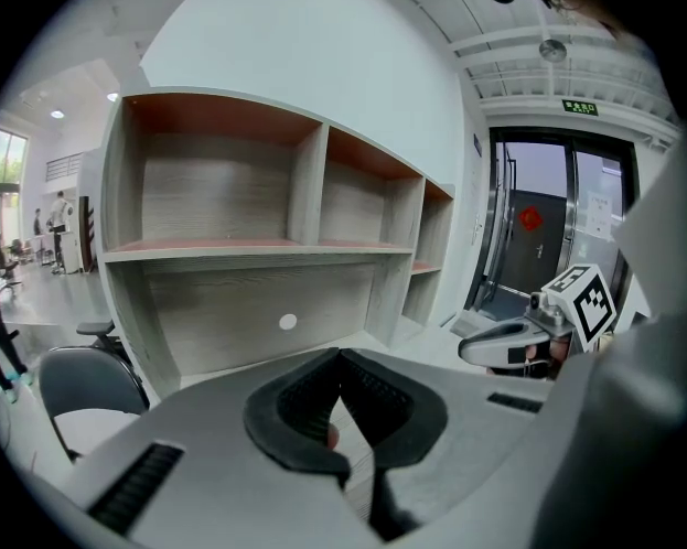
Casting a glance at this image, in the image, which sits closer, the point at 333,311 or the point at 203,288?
the point at 203,288

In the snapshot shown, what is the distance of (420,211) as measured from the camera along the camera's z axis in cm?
42.2

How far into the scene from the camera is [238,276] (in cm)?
32.5

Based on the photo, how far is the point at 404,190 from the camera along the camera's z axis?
1.463 feet

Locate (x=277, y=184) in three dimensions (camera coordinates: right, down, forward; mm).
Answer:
(-143, -195, 318)

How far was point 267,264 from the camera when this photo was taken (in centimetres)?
35.3

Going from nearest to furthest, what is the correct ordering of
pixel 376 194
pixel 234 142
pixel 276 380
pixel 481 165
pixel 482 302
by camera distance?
pixel 276 380 → pixel 234 142 → pixel 376 194 → pixel 481 165 → pixel 482 302

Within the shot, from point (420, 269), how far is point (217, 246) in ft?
1.792

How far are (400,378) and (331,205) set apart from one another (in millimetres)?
413

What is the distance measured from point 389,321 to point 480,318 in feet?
7.771

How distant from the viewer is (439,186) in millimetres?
456

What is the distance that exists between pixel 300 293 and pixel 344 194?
293mm

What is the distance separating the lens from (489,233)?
5.993ft

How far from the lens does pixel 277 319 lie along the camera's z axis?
1.352ft

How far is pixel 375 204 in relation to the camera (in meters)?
0.493

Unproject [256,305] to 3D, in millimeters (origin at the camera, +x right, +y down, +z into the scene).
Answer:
(-209, 77, 369)

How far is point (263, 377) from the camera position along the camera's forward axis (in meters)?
0.067

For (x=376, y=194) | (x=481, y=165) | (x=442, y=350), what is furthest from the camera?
(x=481, y=165)

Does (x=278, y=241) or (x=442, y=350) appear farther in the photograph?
(x=442, y=350)

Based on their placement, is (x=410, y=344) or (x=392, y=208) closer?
(x=392, y=208)

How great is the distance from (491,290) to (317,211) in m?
3.099

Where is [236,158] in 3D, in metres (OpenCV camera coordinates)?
(-0.211, -0.229, 0.251)

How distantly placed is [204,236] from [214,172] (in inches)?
4.97
